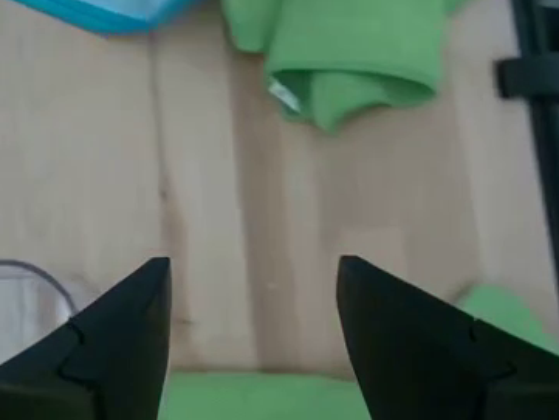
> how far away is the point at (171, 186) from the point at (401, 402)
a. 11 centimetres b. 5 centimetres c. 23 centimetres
c
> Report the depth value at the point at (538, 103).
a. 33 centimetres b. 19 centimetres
a
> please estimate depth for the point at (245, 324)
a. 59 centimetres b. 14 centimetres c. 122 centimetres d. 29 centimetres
d
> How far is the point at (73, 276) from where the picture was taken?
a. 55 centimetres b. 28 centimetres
b
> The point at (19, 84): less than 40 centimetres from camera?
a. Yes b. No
a
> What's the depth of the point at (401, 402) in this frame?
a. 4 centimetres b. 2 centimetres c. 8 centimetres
c
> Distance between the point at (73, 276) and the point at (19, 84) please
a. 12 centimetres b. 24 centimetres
a
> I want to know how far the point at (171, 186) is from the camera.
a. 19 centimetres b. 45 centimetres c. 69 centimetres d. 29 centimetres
d
